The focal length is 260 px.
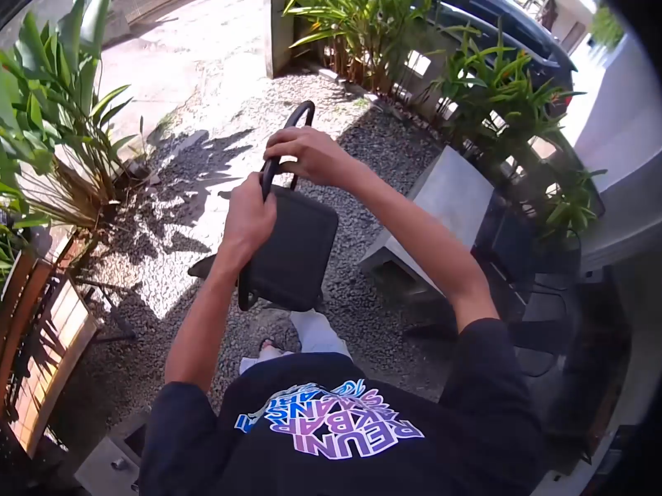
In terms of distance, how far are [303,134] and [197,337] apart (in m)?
0.324

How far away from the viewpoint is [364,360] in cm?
138.5

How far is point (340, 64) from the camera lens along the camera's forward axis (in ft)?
5.552

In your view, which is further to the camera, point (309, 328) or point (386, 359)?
point (386, 359)

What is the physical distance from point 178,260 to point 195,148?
814mm

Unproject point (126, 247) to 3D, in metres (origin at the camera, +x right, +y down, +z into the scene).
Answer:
(-1.292, 0.006, 1.237)

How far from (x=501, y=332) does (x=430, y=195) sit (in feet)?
3.073

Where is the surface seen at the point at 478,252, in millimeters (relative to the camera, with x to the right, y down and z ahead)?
(991, 33, 1497)

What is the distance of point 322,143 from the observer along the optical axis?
33.9cm

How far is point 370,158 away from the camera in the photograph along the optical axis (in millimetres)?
1647

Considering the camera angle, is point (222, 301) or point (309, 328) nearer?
point (222, 301)

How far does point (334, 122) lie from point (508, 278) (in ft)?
5.443

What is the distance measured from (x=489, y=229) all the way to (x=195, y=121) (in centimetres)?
242.8

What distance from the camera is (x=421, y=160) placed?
1.711 metres

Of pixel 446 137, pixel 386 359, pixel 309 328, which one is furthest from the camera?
pixel 446 137

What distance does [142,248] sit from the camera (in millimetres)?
1255

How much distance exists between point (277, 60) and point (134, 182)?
138.4 cm

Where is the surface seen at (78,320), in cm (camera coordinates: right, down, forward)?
(-115.5, 36.0, 70.5)

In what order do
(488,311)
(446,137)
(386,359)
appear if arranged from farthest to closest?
1. (446,137)
2. (386,359)
3. (488,311)

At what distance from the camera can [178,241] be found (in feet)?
4.374

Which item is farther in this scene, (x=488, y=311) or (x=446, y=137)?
(x=446, y=137)

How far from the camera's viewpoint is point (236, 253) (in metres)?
0.303

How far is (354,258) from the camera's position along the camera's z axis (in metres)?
1.480
